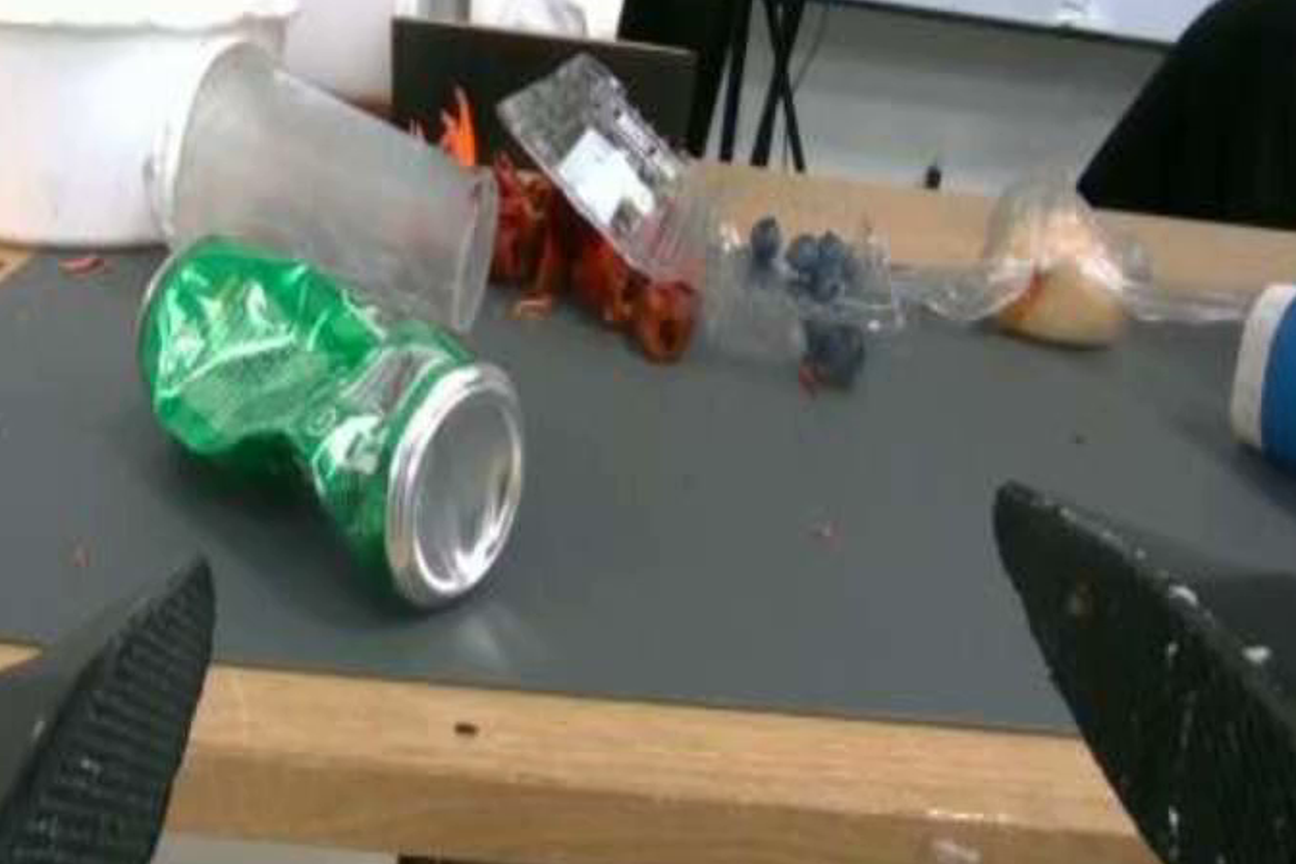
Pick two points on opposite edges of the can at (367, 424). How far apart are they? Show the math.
True size ≈ 14.2 cm
Endpoints: (155, 278), (512, 524)
Apparent size = √((512 - 155)² + (524 - 278)²) = 434 px
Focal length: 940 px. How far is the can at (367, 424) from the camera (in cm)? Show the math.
Distance from the camera = focal length × true size / apparent size = 940 × 14.2 / 434 = 30.8 cm
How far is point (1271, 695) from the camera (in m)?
0.077
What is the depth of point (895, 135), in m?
2.769
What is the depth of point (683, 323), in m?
0.444
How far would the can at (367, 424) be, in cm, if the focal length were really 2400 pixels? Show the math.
Distance from the camera = focal length × true size / apparent size = 2400 × 14.2 / 434 = 78.5 cm
